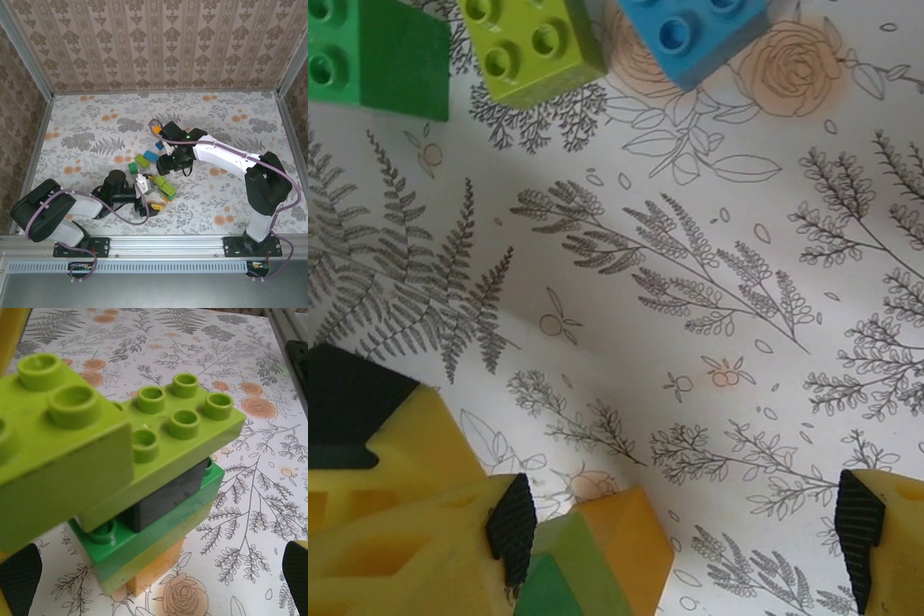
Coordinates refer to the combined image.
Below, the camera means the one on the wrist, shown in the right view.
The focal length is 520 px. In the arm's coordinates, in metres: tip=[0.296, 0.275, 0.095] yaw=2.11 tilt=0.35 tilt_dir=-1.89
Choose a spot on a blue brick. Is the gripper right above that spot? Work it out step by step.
Blue brick: at (689, 25)
Spot straight below the gripper: (738, 364)
Gap right in the image ≈ -0.010 m
Gap up in the image ≈ 0.098 m
Image right, in the arm's axes = (cos(yaw), sin(yaw)) = (cos(2.11), sin(2.11)) = (-0.513, 0.858)
Image up, in the arm's axes = (-sin(yaw), cos(yaw)) = (-0.858, -0.513)
Move = gap right × image right + gap up × image up = -0.010 × (-0.513, 0.858) + 0.098 × (-0.858, -0.513) = (-0.079, -0.059) m
New position = tip + move = (0.296, 0.275) + (-0.079, -0.059) = (0.217, 0.216) m
Distance to move = √((-0.079)² + (-0.059)²) = 0.099 m
Lined up (within 0.02 m)? 0.099 ≥ 0.02, so no
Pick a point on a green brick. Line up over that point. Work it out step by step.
Green brick: at (348, 45)
Spot straight below the gripper: (738, 364)
Gap right in the image ≈ -0.102 m
Gap up in the image ≈ 0.096 m
Image right, in the arm's axes = (cos(yaw), sin(yaw)) = (cos(2.11), sin(2.11)) = (-0.513, 0.858)
Image up, in the arm's axes = (-sin(yaw), cos(yaw)) = (-0.858, -0.513)
Move = gap right × image right + gap up × image up = -0.102 × (-0.513, 0.858) + 0.096 × (-0.858, -0.513) = (-0.030, -0.137) m
New position = tip + move = (0.296, 0.275) + (-0.030, -0.137) = (0.266, 0.138) m
Distance to move = √((-0.030)² + (-0.137)²) = 0.140 m
Lined up before the move (within 0.02 m)? 0.140 ≥ 0.02, so no
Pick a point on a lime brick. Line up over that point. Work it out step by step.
Lime brick: at (525, 38)
Spot straight below the gripper: (738, 364)
Gap right in the image ≈ -0.059 m
Gap up in the image ≈ 0.100 m
Image right, in the arm's axes = (cos(yaw), sin(yaw)) = (cos(2.11), sin(2.11)) = (-0.513, 0.858)
Image up, in the arm's axes = (-sin(yaw), cos(yaw)) = (-0.858, -0.513)
Move = gap right × image right + gap up × image up = -0.059 × (-0.513, 0.858) + 0.100 × (-0.858, -0.513) = (-0.056, -0.102) m
New position = tip + move = (0.296, 0.275) + (-0.056, -0.102) = (0.240, 0.173) m
Distance to move = √((-0.056)² + (-0.102)²) = 0.116 m
Lined up before the move (within 0.02 m)? 0.116 ≥ 0.02, so no
